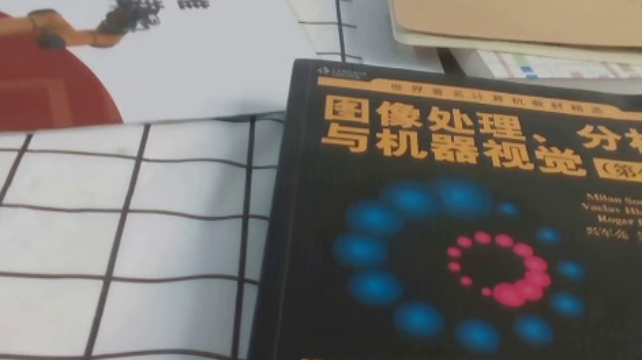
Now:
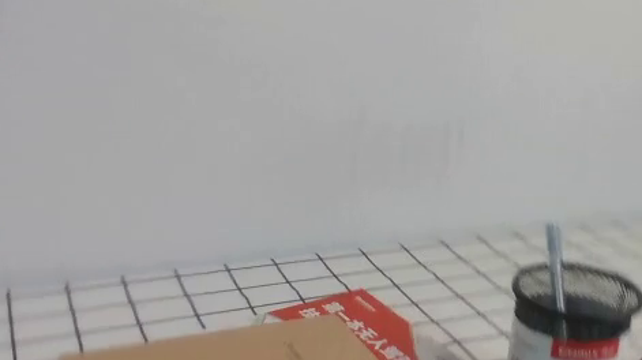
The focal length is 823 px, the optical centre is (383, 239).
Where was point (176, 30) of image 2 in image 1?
out of view
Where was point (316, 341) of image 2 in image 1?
out of view
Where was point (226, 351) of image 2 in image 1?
out of view
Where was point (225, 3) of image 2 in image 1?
out of view
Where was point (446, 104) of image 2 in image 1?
out of view
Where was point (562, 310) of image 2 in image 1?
out of view
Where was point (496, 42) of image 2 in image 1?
out of view
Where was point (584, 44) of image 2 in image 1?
out of view
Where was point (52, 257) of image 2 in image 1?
out of view
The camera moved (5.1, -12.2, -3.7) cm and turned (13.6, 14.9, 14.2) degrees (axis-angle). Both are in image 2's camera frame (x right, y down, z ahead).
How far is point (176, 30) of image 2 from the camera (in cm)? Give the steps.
In image 1: out of view, so can't triangulate
Depth ≈ 67.0 cm
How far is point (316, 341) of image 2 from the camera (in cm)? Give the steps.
In image 1: out of view, so can't triangulate
Depth ≈ 61.4 cm
